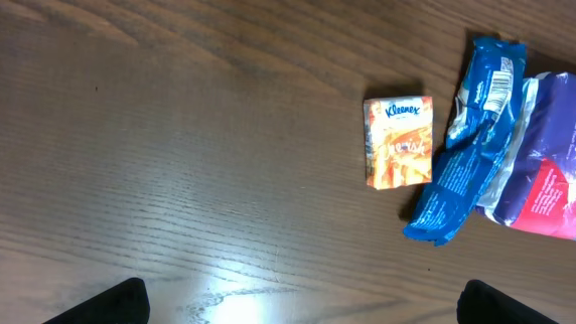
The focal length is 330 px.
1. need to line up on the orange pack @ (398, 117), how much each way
7.7 cm right, then 0.4 cm up.
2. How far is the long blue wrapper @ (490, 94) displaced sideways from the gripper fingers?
15.7 cm right.
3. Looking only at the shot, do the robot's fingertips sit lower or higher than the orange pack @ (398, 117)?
Lower.
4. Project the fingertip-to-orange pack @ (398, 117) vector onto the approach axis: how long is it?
About 18.5 cm.
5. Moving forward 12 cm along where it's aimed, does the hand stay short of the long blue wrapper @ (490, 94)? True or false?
True.
